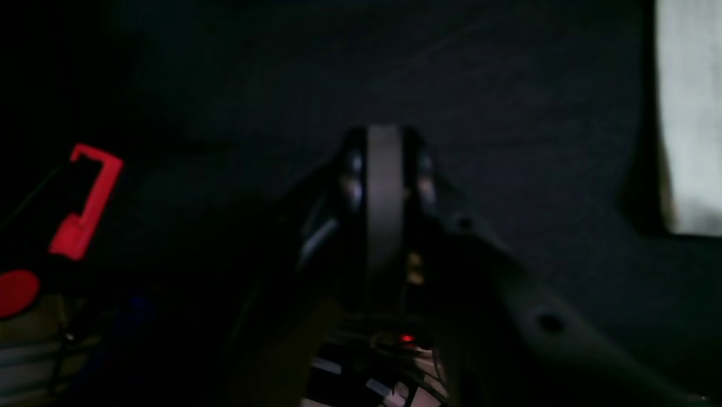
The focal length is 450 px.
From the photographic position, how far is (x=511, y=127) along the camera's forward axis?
0.16 m

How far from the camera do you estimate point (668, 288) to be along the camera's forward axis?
13.6 cm

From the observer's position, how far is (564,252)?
150mm

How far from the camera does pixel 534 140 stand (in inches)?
6.26

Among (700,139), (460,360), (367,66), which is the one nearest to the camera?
(460,360)

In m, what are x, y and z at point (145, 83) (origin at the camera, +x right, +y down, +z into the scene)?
(-0.110, -0.062, 0.229)

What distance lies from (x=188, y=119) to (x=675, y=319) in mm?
217

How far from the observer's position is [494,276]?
7.2 centimetres

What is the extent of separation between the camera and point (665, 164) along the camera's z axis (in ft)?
0.45

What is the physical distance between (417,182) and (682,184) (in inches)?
3.71

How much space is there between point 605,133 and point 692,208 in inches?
1.40

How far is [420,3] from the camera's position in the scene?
18.2 centimetres

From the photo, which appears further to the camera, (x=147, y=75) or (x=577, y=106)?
(x=147, y=75)

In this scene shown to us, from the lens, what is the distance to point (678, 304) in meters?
0.14

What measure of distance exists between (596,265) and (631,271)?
0.034 feet

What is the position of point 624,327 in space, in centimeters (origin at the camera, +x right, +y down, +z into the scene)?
(8.4, 4.0, 14.0)

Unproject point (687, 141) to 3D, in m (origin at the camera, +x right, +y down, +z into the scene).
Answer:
(0.104, -0.020, 0.136)

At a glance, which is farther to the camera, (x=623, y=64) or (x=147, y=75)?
(x=147, y=75)

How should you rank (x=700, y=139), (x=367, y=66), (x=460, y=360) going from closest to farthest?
(x=460, y=360) → (x=700, y=139) → (x=367, y=66)

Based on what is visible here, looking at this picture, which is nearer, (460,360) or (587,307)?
(460,360)

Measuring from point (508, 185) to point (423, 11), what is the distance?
0.08 meters

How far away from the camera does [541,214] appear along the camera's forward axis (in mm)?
155
